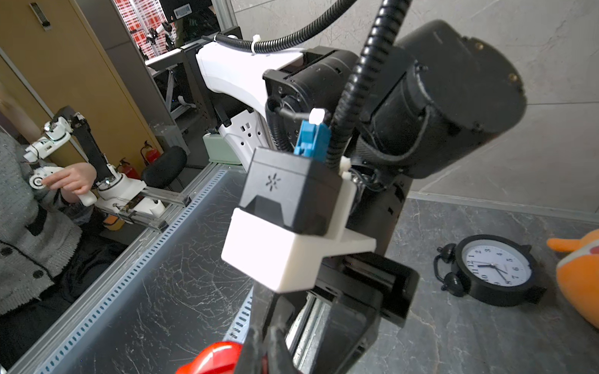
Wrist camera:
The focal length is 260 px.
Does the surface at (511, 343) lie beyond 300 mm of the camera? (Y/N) Y.
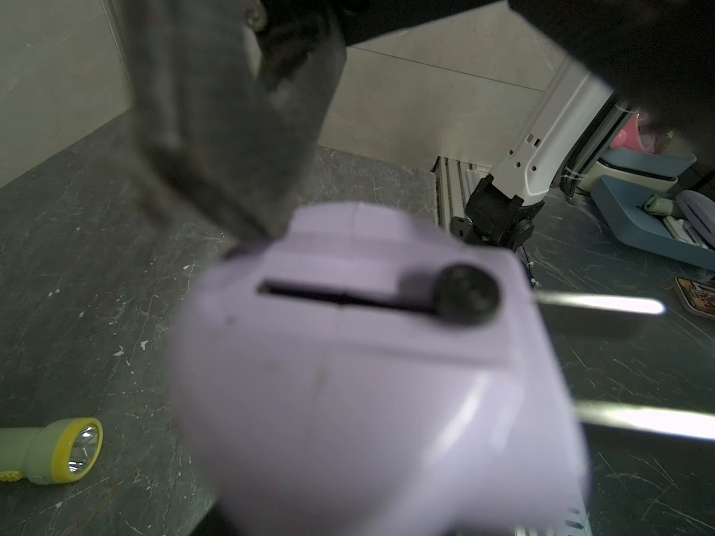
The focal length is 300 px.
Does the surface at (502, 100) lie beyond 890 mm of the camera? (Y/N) N.
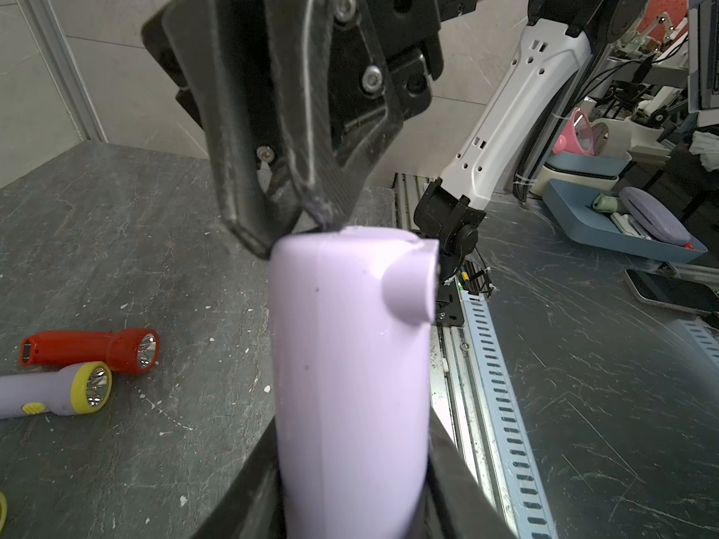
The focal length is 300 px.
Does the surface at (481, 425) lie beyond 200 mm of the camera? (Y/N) Y.
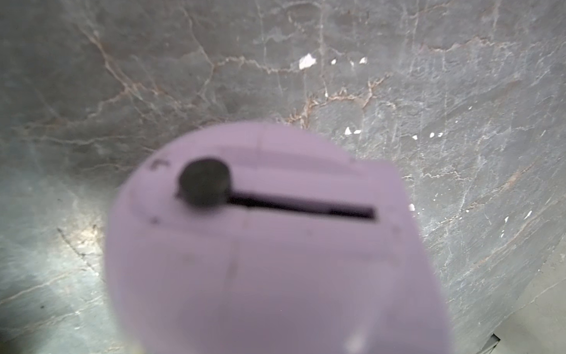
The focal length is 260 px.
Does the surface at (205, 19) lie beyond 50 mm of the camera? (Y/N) Y.
